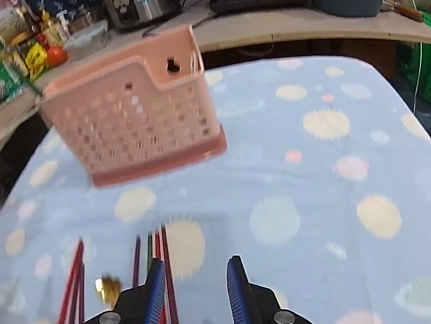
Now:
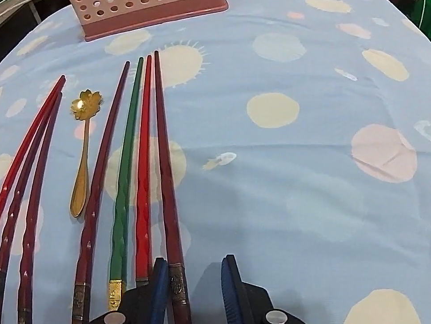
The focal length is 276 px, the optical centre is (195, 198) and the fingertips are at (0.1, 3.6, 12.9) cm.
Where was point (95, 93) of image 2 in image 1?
[115, 281]
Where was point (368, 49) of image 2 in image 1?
[363, 199]
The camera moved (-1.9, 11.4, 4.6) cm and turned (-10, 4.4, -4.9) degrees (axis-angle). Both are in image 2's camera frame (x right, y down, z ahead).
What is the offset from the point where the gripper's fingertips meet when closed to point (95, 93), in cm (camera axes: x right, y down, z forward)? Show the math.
Same point in image 1: (115, 281)
Lens distortion: too large to triangulate
Depth by eye ~ 20.5 cm
Right of the camera ~ -8.3 cm
Down from the camera ~ -8.7 cm
From the fingertips = (right, down, depth) - fingertips = (-8.3, -8.7, 20.5) - (0.1, 3.6, 12.9) = (-8.4, -12.3, 7.6) cm
Is that point where the fingertips would close? no
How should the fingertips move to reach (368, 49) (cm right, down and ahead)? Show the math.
Same point in image 1: (363, 199)
Lens distortion: too large to triangulate
Depth by eye ~ 19.6 cm
Right of the camera ~ 16.4 cm
Down from the camera ~ -14.2 cm
From the fingertips = (right, down, depth) - fingertips = (16.4, -14.2, 19.6) - (0.1, 3.6, 12.9) = (16.3, -17.8, 6.7) cm
Is that point where the fingertips would close? no
